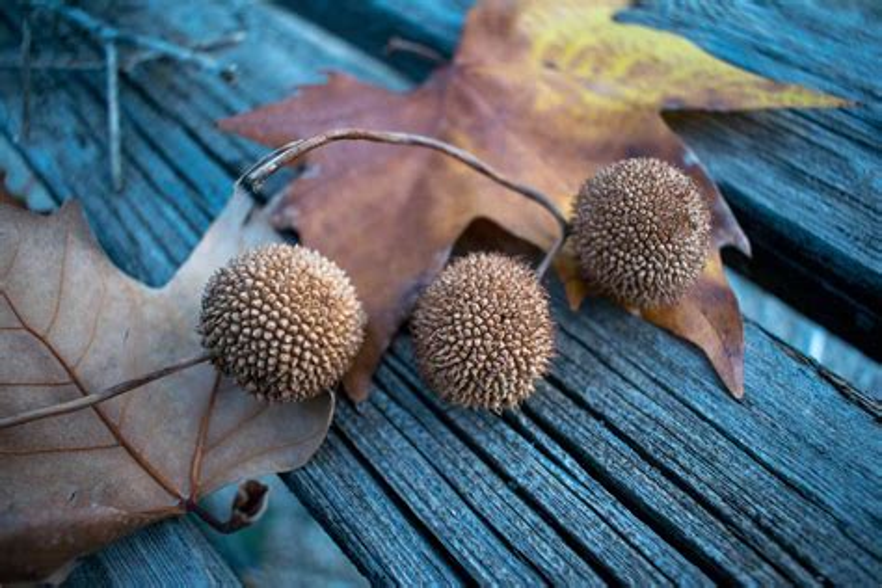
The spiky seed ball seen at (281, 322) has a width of 0.027 meters.
